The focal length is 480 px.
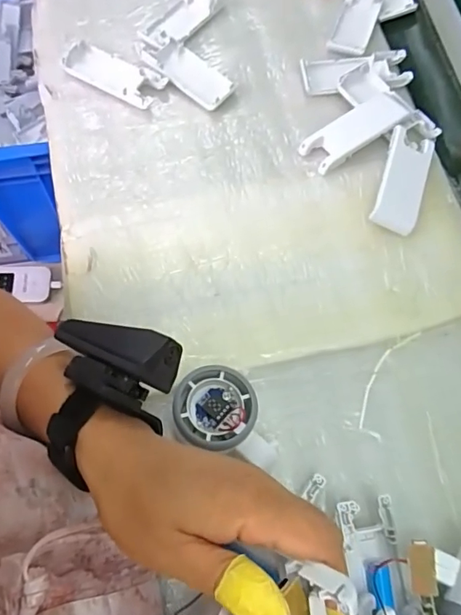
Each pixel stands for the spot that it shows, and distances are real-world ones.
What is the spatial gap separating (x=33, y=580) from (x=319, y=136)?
424mm

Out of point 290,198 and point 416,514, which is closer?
point 416,514

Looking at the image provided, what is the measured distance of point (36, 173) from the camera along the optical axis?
54.9 centimetres

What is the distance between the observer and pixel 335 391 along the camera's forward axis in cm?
39.0

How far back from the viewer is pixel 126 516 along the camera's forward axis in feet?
0.701

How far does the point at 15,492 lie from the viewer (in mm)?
237

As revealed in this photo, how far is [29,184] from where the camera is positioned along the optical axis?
0.566 m

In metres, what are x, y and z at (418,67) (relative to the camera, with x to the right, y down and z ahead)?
(0.187, -0.239, 0.515)

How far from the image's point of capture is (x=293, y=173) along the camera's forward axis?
0.464 meters

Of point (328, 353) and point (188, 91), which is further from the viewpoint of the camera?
point (188, 91)

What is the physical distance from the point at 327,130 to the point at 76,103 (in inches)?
9.70

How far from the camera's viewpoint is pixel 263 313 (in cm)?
40.5

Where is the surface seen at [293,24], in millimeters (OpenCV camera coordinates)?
(65, -300, 542)

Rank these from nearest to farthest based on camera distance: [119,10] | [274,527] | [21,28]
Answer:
[274,527] < [119,10] < [21,28]

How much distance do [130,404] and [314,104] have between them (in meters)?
0.379

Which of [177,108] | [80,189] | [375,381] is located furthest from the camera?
[177,108]

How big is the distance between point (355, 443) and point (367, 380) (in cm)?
5.2

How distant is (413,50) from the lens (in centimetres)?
52.2

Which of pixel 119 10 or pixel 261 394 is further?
pixel 119 10

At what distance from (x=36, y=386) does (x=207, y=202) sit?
0.239m

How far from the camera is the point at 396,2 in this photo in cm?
55.2

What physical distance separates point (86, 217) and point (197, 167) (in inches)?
4.56

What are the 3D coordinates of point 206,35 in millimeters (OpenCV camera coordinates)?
(-27, -285, 529)
